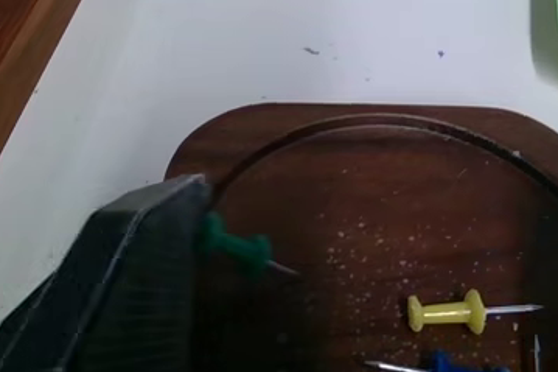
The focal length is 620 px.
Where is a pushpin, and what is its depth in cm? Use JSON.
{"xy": [470, 310], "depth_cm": 13.3}
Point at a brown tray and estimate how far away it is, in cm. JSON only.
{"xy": [390, 204], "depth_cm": 14.8}
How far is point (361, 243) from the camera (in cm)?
14.1
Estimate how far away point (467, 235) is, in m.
0.146
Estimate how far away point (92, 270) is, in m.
0.066
